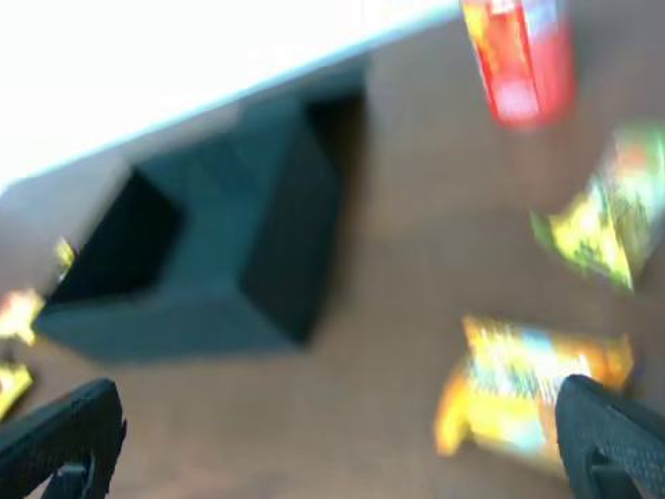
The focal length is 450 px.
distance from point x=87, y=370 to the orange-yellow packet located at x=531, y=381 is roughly 14.2 inches
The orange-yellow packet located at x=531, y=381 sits 7.8 inches from the camera.
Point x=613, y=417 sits 2.9 inches from the camera.
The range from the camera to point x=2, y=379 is 15.9 inches.
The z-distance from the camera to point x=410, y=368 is 10.1 inches.
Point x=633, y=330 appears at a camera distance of 8.6 inches.
